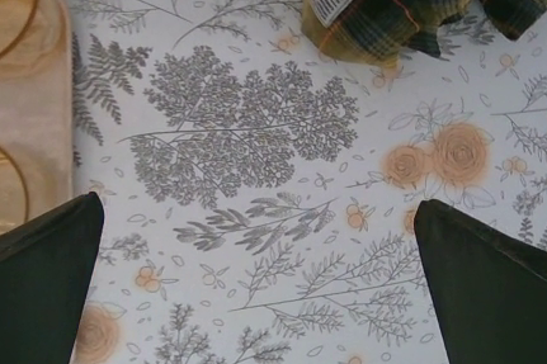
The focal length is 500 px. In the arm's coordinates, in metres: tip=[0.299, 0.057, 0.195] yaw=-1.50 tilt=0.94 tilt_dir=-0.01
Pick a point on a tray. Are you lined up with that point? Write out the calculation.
Tray: at (40, 109)
Spot straight below the gripper: (233, 191)
Gap right in the image ≈ -0.123 m
Gap up in the image ≈ 0.052 m
Image right, in the arm's axes = (cos(yaw), sin(yaw)) = (cos(-1.50), sin(-1.50)) = (0.071, -0.997)
Image up, in the arm's axes = (-sin(yaw), cos(yaw)) = (0.997, 0.071)
Move = gap right * image right + gap up * image up = -0.123 * (0.071, -0.997) + 0.052 * (0.997, 0.071) = (0.043, 0.126) m
New position = tip + move = (0.299, 0.057) + (0.043, 0.126) = (0.342, 0.183) m
Length of the move = sqrt(0.043^2 + 0.126^2) = 0.133 m
Lined up (within 0.02 m)? 0.133 >= 0.02, so no
